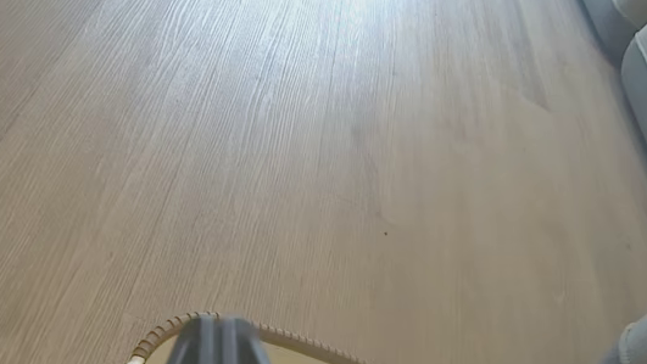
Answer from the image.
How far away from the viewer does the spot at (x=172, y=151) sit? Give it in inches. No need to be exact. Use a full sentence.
The range from the camera to the spot at (x=172, y=151) is 29in.
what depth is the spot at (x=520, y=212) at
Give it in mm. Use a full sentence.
The distance from the camera to the spot at (x=520, y=212) is 1076mm.
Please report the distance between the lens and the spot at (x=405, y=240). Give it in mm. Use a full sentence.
The estimated depth of the spot at (x=405, y=240) from the camera is 860mm.
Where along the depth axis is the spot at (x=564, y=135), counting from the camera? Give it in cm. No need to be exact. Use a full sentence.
The camera sees the spot at (x=564, y=135) at a depth of 138cm.
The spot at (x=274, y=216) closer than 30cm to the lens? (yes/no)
no
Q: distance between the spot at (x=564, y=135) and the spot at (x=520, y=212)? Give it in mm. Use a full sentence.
The segment joining the spot at (x=564, y=135) and the spot at (x=520, y=212) has a length of 384mm.
